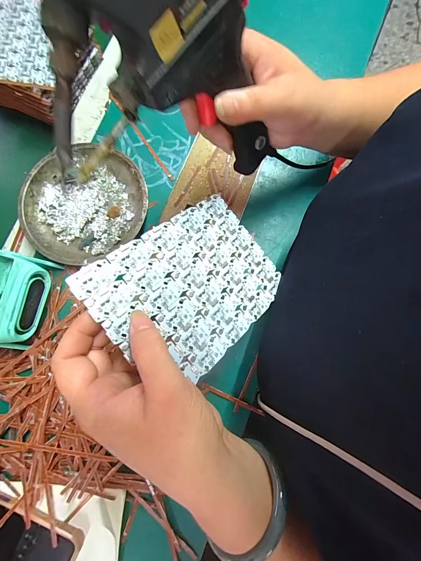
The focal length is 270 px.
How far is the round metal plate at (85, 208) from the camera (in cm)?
32.2
